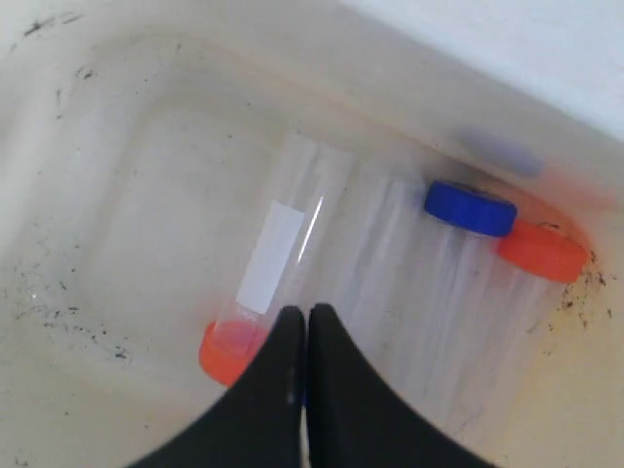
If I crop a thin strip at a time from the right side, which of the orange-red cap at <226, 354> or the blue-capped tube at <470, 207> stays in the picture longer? the orange-red cap
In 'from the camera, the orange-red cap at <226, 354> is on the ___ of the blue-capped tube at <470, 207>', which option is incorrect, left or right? right
